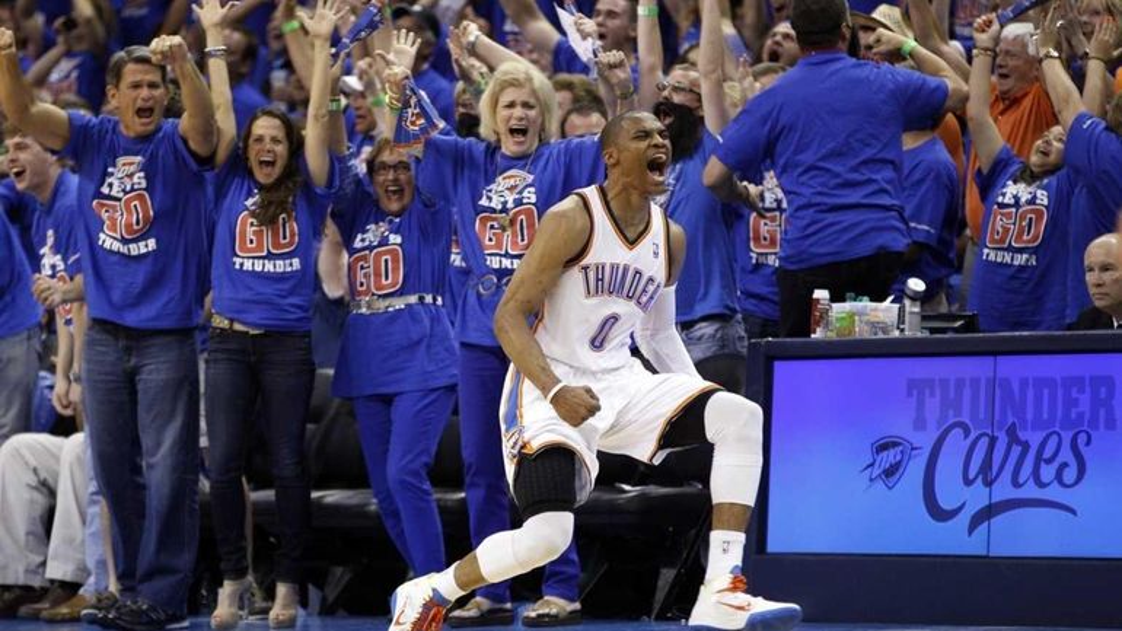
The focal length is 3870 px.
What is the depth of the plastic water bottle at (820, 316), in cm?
1562.5
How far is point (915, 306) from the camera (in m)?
15.523
